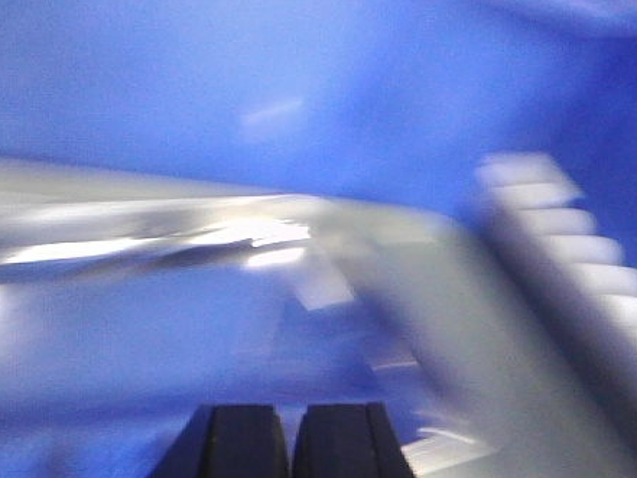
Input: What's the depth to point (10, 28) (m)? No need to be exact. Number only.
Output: 0.33
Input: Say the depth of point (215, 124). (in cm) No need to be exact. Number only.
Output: 41
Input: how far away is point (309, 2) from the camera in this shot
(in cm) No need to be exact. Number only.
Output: 38
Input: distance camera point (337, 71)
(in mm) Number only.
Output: 415
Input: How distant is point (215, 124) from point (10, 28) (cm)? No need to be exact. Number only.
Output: 12
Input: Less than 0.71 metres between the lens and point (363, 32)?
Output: Yes
